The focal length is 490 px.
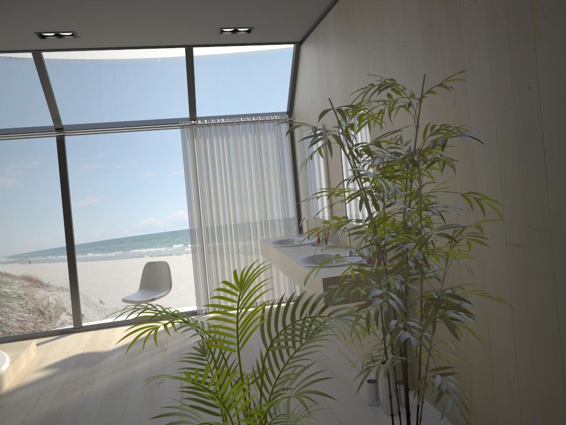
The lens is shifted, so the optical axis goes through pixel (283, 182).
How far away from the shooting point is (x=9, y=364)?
3.87 metres

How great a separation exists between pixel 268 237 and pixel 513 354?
350 cm

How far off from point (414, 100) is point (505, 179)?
0.85 metres

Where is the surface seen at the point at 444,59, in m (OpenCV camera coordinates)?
(0.79, -0.61, 2.40)

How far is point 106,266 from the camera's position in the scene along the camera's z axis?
48.6 feet

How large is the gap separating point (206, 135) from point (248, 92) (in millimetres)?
10532

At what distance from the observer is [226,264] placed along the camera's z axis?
5.34 m

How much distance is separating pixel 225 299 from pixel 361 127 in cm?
74

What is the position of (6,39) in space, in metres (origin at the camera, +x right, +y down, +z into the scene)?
(-2.30, -1.20, 4.08)

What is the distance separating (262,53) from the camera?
1550cm

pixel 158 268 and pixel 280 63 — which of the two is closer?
pixel 158 268

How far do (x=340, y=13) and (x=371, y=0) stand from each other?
602 mm

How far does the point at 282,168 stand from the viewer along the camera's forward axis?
5.47 metres

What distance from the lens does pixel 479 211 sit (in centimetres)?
222

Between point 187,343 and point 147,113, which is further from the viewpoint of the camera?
point 147,113

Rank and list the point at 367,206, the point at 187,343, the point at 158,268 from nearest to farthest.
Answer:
the point at 367,206 < the point at 187,343 < the point at 158,268

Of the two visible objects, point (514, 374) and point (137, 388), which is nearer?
point (514, 374)

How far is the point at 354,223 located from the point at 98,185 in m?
12.5

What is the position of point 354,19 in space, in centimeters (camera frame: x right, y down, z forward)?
(51, -116, 348)

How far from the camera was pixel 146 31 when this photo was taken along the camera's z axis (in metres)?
4.19

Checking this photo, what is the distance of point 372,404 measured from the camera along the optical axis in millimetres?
2898

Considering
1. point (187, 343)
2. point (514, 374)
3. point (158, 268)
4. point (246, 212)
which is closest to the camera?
point (514, 374)

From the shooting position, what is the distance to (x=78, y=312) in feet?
16.7
